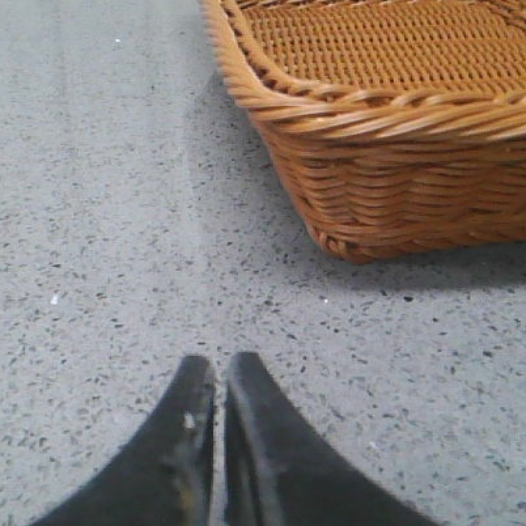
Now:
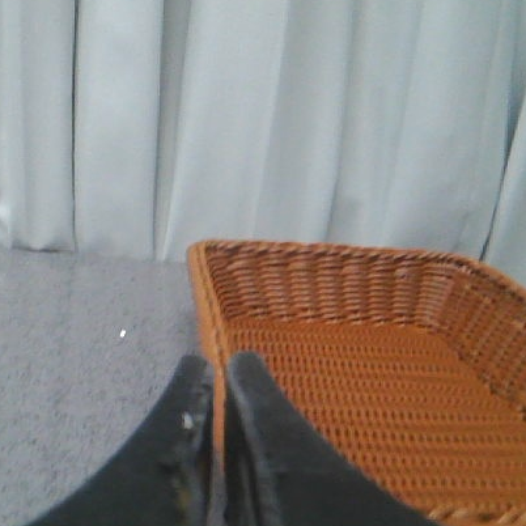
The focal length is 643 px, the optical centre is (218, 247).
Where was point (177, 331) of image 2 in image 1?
[179, 34]
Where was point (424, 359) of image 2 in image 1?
[465, 27]
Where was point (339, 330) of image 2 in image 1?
[365, 10]
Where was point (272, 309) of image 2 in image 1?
out of view
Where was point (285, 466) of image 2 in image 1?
on the gripper
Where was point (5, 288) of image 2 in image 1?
out of view
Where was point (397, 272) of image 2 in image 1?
out of view
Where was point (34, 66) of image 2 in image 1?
out of view
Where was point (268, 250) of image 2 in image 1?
out of view
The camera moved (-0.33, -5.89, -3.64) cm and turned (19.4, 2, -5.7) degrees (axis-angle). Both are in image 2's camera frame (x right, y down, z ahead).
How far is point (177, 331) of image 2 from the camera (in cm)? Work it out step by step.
In image 1: (179, 34)
Lens distortion: small
With the camera's turn undone = (179, 34) rotated by (-19.4, -2, 5.7) degrees = (169, 255)
Disparity in y = 255 − 331 = -76 px
Pixels from centre = 255 − 247 = 8 px
Depth = (focal length × move down − pixels from centre × move ahead) / disparity = (643 × (-5.89) − 8 × (-3.64)) / (-76) = (-3787.27 − (-29.12)) / (-76) = -3758.15 / (-76) = 49.4 cm
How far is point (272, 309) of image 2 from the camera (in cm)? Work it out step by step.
In image 1: out of view, so can't triangulate
Depth ≈ 51.1 cm
